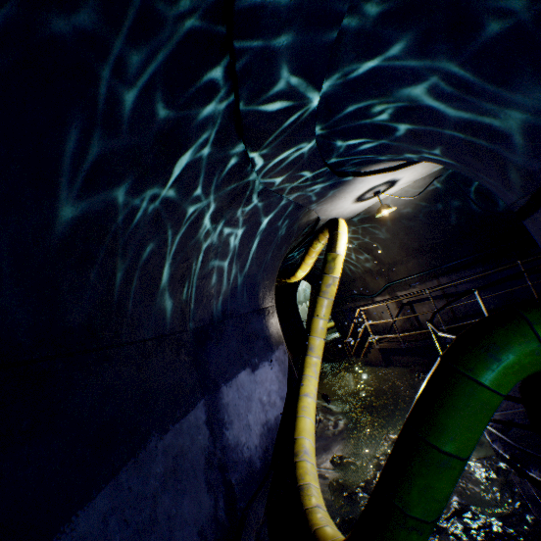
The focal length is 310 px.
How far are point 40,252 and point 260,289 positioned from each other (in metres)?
4.99

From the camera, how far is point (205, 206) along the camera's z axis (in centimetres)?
388

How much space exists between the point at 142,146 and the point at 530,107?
10.3 feet

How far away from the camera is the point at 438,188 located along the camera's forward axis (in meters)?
8.05

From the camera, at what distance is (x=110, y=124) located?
1926mm

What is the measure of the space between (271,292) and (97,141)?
5.60m

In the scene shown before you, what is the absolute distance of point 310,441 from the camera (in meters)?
5.14

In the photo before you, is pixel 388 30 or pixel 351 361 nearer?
pixel 388 30

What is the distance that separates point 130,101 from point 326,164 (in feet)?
10.9

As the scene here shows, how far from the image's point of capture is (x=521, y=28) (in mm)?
2347

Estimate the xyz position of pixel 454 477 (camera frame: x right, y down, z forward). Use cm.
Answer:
(118, 134, 204)

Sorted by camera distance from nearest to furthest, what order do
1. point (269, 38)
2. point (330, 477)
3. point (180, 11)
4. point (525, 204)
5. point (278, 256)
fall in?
point (180, 11) < point (269, 38) < point (525, 204) < point (330, 477) < point (278, 256)

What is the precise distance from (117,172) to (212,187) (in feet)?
5.23

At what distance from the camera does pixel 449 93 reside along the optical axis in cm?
296

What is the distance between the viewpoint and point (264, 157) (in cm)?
369

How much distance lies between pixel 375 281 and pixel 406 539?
9.77 meters

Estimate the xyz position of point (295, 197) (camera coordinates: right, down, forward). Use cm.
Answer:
(41, -124, 543)

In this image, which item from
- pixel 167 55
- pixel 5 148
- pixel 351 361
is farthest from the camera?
pixel 351 361

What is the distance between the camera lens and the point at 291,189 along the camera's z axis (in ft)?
16.4

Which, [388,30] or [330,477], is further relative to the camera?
[330,477]

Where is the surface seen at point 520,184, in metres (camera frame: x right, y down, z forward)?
(2.51, -0.86, 3.32)

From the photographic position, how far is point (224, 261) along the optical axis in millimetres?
5178

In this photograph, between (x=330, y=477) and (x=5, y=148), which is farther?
(x=330, y=477)
